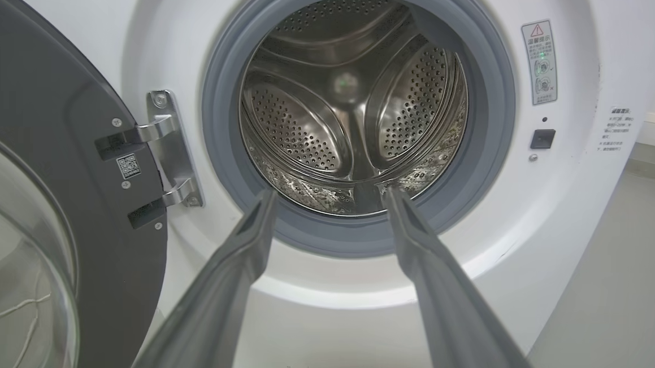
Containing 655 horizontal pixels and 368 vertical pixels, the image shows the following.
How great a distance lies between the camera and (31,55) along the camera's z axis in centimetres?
19.1

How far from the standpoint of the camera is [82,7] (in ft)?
0.79

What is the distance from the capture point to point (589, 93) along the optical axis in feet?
0.84

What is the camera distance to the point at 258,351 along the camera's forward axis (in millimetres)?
485

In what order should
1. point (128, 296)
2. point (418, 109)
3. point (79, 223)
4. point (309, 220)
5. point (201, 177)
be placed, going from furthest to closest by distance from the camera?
point (418, 109), point (309, 220), point (201, 177), point (128, 296), point (79, 223)

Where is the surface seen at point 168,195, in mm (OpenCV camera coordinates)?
(-173, 12, 308)

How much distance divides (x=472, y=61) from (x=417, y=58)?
0.37m

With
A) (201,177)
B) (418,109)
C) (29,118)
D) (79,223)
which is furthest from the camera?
(418,109)

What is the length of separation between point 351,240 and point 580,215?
0.28 meters

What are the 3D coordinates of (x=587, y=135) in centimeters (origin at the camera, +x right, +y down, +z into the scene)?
(27.2, -5.1, 27.3)

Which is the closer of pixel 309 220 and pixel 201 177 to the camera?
pixel 201 177

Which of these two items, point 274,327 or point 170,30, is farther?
point 274,327

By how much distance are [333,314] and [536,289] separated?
29.7 centimetres

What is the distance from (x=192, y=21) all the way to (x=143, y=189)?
168 millimetres

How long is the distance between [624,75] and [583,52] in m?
0.05

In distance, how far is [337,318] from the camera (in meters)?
0.43

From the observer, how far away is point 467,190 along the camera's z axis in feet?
1.09

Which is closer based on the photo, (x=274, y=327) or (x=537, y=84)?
(x=537, y=84)

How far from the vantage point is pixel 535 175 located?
1.035 ft

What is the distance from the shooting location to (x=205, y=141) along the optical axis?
1.041 ft

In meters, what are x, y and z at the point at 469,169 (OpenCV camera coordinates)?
(0.172, -0.018, 0.332)

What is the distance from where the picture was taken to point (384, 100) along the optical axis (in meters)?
0.66

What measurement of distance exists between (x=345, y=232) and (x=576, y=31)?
339 millimetres
